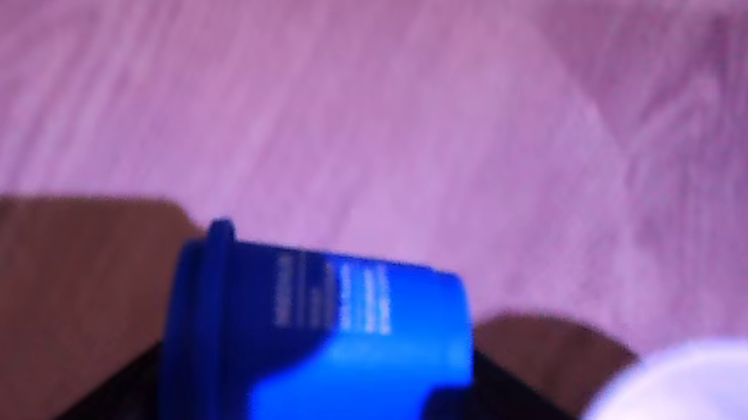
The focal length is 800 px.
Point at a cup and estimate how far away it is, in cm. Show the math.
Position in the image: (295, 347)
Edges: (165, 332), (463, 392)
Apparent span = √((463 − 165)² + (392 − 332)²) = 304 px
Actual span ≈ 4.0 cm
Distance = focal length × actual span ÷ apparent span = 800 × 4.0 ÷ 304 = 10.5 cm
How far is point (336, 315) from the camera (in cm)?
10.2
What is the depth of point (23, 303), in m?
0.229
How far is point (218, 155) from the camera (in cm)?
25.6
